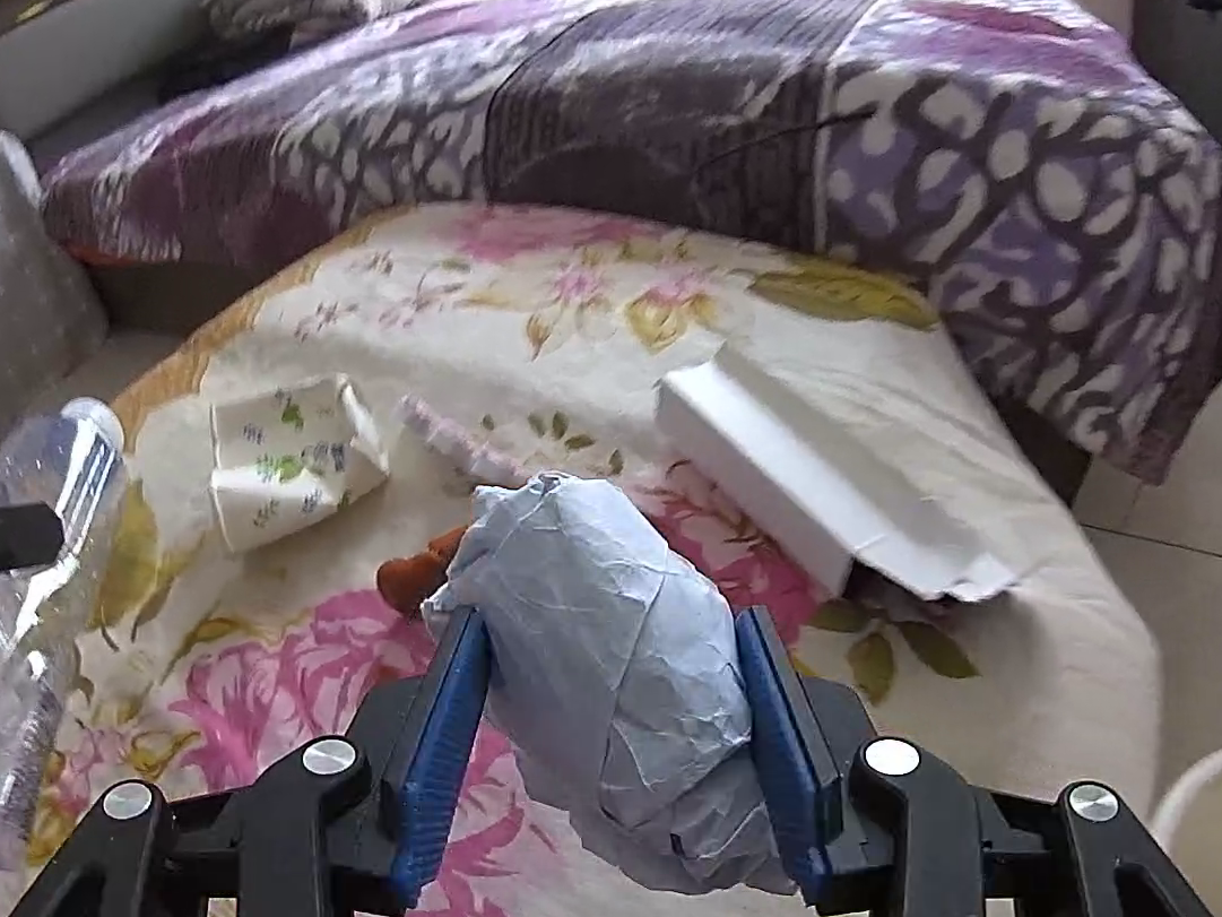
The gripper's maximum opening is 3 cm. Is the torn white carton at 808,475 narrow enough to go between the fingers? Return a boolean.
Answer: False
Looking at the torn white carton at 808,475, would the crumpled pale blue paper wad have to come closer to the camera or go farther from it to end up there?
Answer: farther
The crumpled pale blue paper wad is fixed in place; which horizontal direction should the torn white carton at 808,475 be shifted to reach it?
Answer: left
Would a person carrying the crushed floral paper cup over to the crumpled pale blue paper wad have to move it toward the right or the left side of the photo?
Answer: right
does moving the crumpled pale blue paper wad to the crushed floral paper cup mean bringing it closer to the camera or farther from the camera?
Answer: farther
To drag the crushed floral paper cup across to the crumpled pale blue paper wad, does it go up or down in the image?
Answer: down
